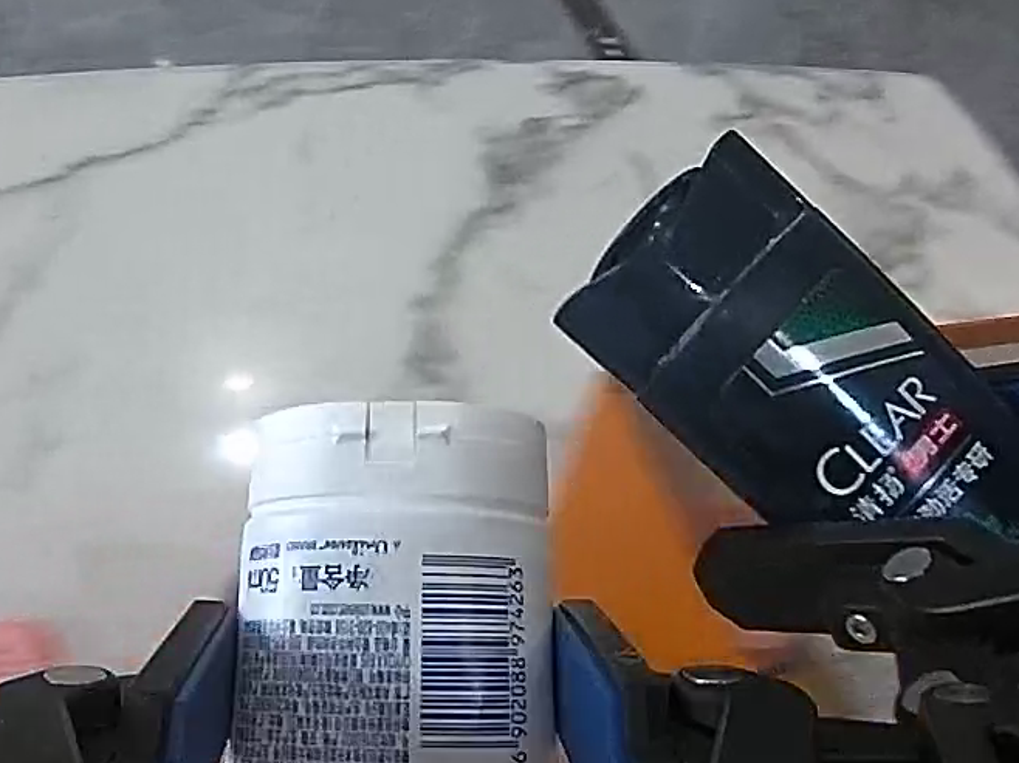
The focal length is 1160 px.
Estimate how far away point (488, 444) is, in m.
0.149
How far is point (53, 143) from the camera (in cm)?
53.4
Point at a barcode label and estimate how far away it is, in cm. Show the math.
Location: (471, 656)
Edge pixels: (471, 747), (474, 556)
Size in pixels = √((474 - 471)² + (747 - 556)²) = 191 px
Physical size ≈ 2.4 cm
Distance = focal length × physical size / size in pixels = 1160 × 2.4 / 191 = 14.6 cm
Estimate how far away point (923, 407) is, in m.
0.163
